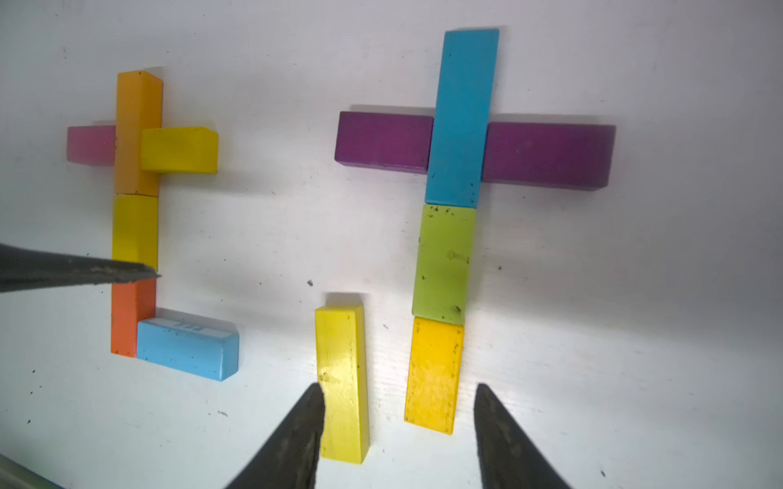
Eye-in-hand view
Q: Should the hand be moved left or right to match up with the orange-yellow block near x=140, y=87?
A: left
